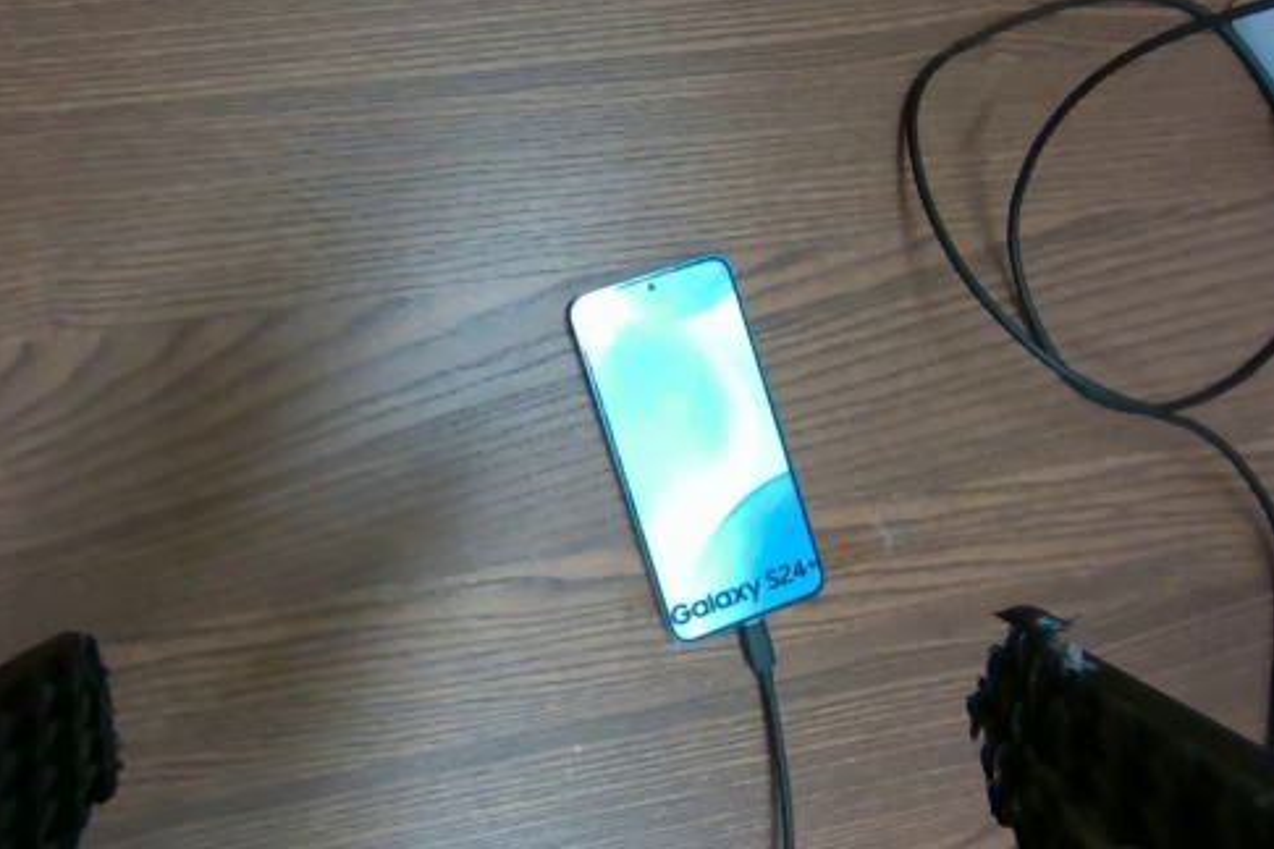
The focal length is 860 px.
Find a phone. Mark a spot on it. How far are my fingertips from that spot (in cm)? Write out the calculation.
Where the fingertips would meet: pixel (512, 680), depth ≈ 9.5 cm
Phone: pixel (661, 334), depth ≈ 36.8 cm
Ahead = object depth − fingertip depth = 36.8 − 9.5 = 27.3 cm
Right of the fingertips ≈ 6.1 cm
Down from the fingertips ≈ -5.3 cm
Distance = √(ahead² + right² + down²) = √(27.3² + 6.1² + (-5.3)²) = 28.5 cm
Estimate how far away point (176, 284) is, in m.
0.344
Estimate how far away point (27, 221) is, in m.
0.334
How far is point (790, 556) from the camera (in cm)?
37.7
